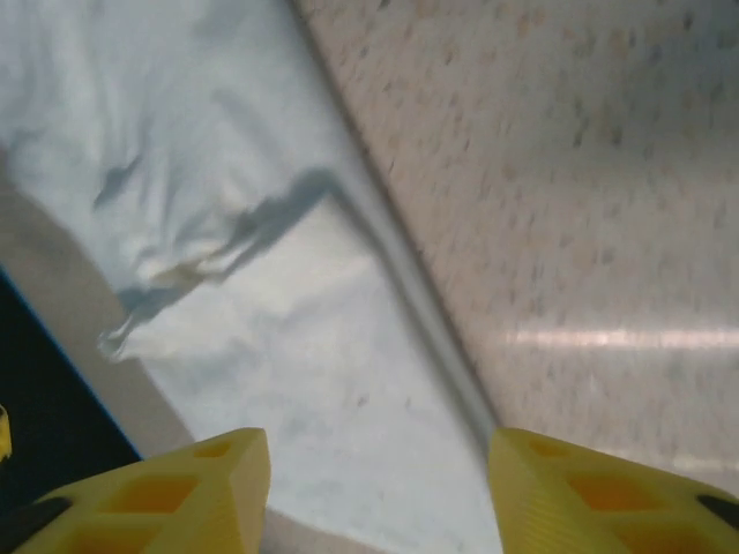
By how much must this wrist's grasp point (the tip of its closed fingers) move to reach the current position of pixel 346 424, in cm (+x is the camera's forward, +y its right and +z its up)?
(15.1, -1.4, -4.2)

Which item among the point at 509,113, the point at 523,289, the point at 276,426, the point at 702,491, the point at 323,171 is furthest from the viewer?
the point at 276,426

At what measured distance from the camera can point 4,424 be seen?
12.21 inches

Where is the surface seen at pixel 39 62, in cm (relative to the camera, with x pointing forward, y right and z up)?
(23.4, -17.3, 11.4)

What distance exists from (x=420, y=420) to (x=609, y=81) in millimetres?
153

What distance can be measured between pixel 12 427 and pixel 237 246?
1.939 feet

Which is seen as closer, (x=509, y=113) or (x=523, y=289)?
(x=509, y=113)

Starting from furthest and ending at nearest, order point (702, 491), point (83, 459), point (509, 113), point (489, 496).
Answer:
point (83, 459)
point (489, 496)
point (509, 113)
point (702, 491)

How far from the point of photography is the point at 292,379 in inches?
9.92

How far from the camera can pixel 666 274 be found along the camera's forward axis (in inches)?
4.45

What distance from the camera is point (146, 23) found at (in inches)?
6.83

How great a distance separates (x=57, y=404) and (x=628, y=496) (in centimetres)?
74.4

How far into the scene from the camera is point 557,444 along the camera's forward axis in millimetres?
80

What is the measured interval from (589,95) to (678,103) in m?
0.02

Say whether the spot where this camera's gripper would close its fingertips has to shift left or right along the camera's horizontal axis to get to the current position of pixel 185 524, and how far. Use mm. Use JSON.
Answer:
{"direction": "left", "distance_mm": 25}

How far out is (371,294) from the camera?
0.18 metres

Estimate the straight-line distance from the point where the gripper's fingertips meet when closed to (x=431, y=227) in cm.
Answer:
7.7

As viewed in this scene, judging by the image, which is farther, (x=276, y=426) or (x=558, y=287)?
(x=276, y=426)

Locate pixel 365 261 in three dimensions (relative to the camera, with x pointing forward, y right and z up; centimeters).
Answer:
(17.2, -0.2, 0.8)

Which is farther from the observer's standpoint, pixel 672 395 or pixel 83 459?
pixel 83 459

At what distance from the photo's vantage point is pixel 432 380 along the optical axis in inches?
7.30

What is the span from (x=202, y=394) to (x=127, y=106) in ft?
0.66

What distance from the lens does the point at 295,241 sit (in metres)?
0.19

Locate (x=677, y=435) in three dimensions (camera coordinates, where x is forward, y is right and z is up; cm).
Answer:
(13.5, 9.2, -4.6)

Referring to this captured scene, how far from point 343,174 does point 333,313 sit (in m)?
0.07

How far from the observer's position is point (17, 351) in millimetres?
596

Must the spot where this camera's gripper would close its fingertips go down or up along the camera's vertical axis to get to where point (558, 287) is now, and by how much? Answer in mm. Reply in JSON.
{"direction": "up", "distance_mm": 33}
